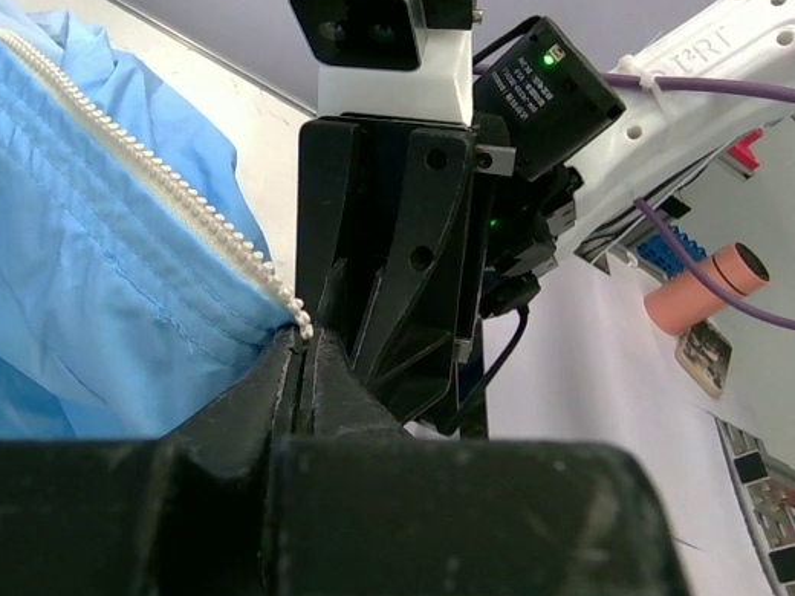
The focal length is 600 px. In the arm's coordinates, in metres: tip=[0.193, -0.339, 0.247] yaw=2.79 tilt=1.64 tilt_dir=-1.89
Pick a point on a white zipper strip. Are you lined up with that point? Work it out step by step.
White zipper strip: at (144, 170)
Spot straight below the gripper: (94, 585)
Offset right in the image ≈ -0.051 m, ignoring height (the point only appears right of the landing spot because of the viewpoint)
Offset up in the image ≈ 0.042 m
Image right, in the arm's axes = (cos(yaw), sin(yaw)) = (cos(2.79), sin(2.79)) = (-0.939, 0.344)
Image up, in the arm's axes = (-sin(yaw), cos(yaw)) = (-0.344, -0.939)
Move = offset right × image right + offset up × image up = -0.051 × (-0.939, 0.344) + 0.042 × (-0.344, -0.939) = (0.033, -0.057) m
Target = tip + move = (0.193, -0.339) + (0.033, -0.057) = (0.226, -0.396) m
Length of the move = √(0.033² + (-0.057)²) = 0.066 m
Lined up (within 0.02 m)? 0.066 ≥ 0.02, so no
